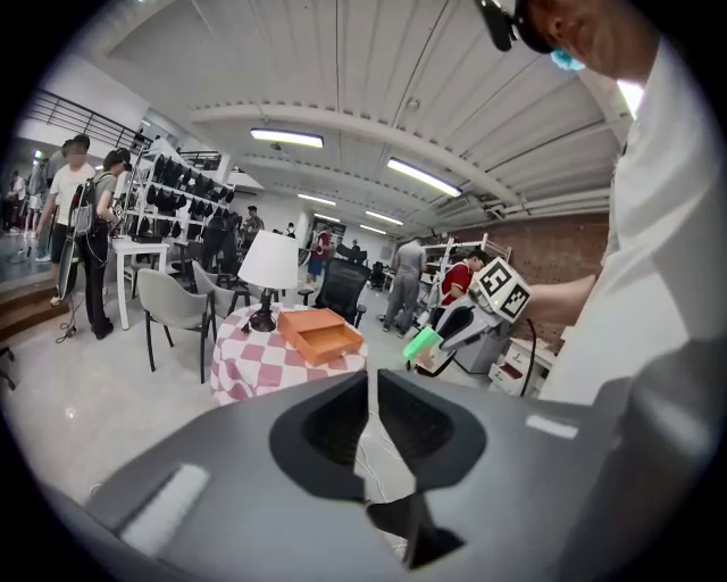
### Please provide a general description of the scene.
The photo shows a large, busy indoor workspace with a white ceiling, strip lights and several people standing around. A round table with a covering holds a white-shaded lamp and an orange box, with chairs placed nearby. At the right, a person in a white top reaches toward a device bearing black and white square markers.

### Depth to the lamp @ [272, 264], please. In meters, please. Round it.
In this image, the depth of the lamp @ [272, 264] is roughly 0.5 m.

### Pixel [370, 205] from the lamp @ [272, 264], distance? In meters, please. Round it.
Pixel [370, 205] and the lamp @ [272, 264] are 4.7 m apart.

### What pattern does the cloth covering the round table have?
A pink and white check

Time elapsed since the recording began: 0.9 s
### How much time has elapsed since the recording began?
0.9 seconds

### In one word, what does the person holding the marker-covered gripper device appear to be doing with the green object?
Grasping

